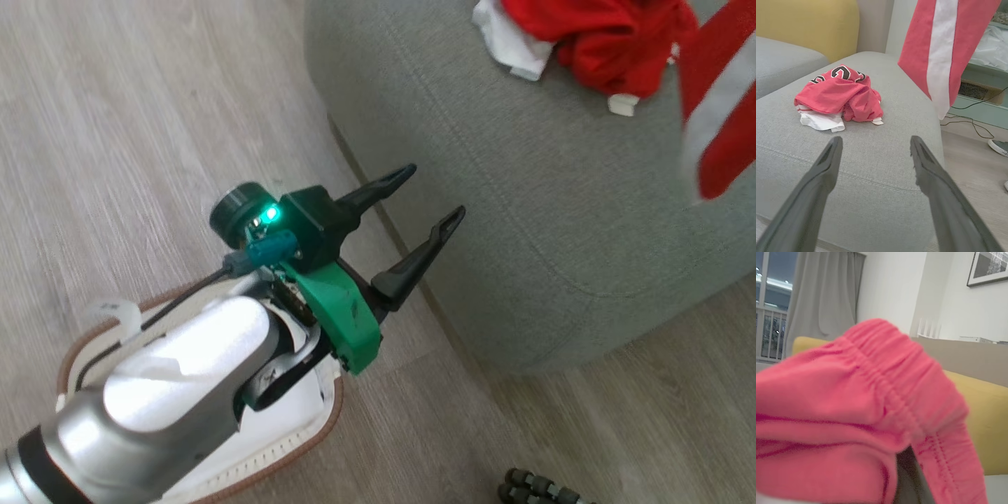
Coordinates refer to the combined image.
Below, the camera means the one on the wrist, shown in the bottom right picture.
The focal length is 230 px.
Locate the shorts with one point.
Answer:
(841,420)

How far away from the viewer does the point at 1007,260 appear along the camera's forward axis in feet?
5.39

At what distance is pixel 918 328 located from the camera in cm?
218.6

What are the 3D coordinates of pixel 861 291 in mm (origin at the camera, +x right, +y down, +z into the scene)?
(-311, -1324, 3653)

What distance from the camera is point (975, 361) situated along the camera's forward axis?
4.476 ft

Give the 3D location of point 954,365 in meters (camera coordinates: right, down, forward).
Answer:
(0.467, -0.079, 1.516)

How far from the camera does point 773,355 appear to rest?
364.8 centimetres

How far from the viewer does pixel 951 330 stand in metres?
2.07

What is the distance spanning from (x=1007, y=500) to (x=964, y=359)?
0.88 meters

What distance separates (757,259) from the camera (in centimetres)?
342.1

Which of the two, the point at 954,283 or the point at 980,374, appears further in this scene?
the point at 954,283

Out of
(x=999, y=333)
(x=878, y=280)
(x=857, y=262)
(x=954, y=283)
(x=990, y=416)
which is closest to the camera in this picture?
(x=990, y=416)

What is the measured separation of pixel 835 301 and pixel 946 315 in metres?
1.97

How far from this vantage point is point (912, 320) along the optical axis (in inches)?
85.29

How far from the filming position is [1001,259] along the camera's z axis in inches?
66.25

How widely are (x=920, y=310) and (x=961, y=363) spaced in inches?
35.41

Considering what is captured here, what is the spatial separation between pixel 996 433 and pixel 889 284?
7.439ft

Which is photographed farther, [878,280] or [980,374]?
[878,280]
